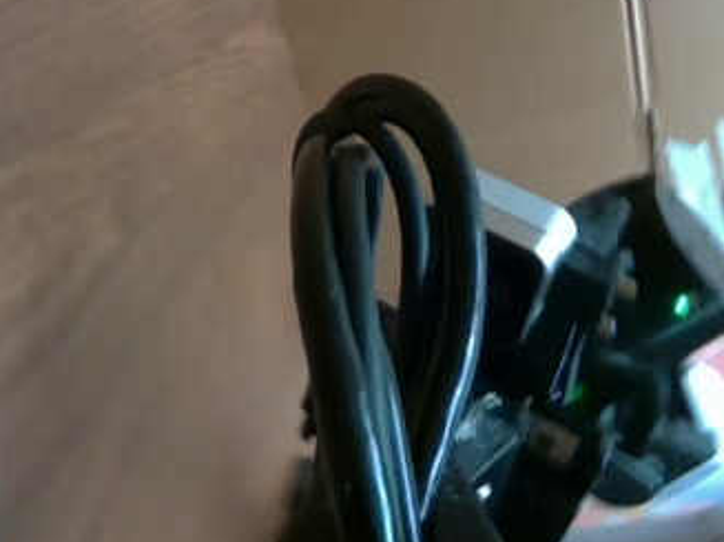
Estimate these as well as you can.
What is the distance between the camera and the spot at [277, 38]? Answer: Depth: 0.872 meters.
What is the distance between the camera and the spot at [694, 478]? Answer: Depth: 0.360 meters.
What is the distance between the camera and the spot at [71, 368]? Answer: Depth: 0.382 meters.
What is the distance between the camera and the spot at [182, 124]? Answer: Depth: 0.565 meters.
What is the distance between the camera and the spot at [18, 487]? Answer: Depth: 0.333 meters.
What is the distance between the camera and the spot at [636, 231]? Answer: Depth: 0.269 meters.
